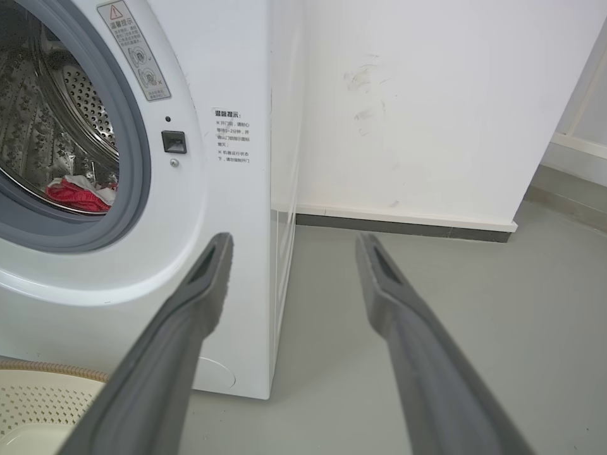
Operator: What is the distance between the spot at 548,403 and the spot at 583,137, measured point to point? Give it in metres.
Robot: 1.049 metres.
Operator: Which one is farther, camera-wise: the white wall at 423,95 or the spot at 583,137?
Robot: The spot at 583,137.
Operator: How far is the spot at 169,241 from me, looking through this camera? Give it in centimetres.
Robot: 37.4 centimetres.
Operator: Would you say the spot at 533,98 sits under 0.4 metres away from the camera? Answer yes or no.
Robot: No.
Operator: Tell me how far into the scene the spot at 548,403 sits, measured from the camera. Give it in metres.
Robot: 0.589 metres.
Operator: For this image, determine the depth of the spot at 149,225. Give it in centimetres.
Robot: 36.5 centimetres.
